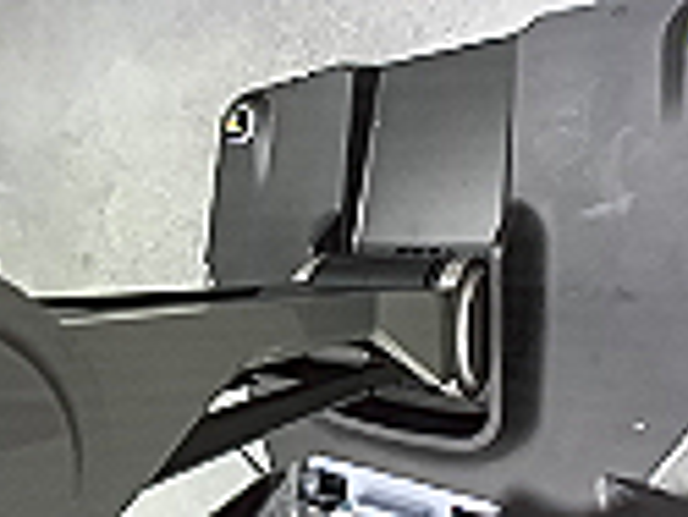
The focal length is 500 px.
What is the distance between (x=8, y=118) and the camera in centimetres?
164.7

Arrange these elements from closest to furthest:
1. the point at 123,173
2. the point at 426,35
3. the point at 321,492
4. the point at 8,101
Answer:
the point at 321,492
the point at 426,35
the point at 123,173
the point at 8,101

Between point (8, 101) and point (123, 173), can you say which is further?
point (8, 101)

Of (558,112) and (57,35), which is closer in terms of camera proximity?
(558,112)

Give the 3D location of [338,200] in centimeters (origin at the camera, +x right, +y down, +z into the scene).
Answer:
(-0.5, -6.7, 57.8)

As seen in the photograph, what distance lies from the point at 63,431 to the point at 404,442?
0.355 metres

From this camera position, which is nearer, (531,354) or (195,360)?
(195,360)

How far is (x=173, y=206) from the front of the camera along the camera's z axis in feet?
3.913

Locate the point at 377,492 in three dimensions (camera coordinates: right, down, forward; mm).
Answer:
(35, 241, 510)

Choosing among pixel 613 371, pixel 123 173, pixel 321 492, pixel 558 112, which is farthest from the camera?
pixel 123 173

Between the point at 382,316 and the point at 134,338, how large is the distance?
17.3 cm

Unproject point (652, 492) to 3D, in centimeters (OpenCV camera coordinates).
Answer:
(6.6, 5.1, 10.3)

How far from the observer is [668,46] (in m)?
0.387

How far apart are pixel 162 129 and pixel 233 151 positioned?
2.014 ft

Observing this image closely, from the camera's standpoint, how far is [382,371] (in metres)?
0.360

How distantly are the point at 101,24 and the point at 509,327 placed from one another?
1.388 m

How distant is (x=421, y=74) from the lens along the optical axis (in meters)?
0.593

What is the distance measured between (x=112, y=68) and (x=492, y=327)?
1.290 m

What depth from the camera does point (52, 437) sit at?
15.9 cm

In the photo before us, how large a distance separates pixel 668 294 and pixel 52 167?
159.3 cm

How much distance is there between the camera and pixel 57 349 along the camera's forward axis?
161 millimetres

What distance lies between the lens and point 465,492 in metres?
0.442

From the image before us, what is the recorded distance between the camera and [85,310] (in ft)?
0.708
